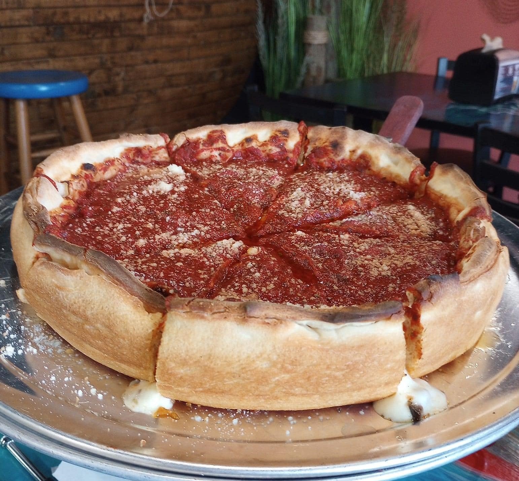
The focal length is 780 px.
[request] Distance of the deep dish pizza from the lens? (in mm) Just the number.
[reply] 497
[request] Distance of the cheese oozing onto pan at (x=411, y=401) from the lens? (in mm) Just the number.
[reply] 417
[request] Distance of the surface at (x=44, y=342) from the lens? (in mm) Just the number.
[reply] 454
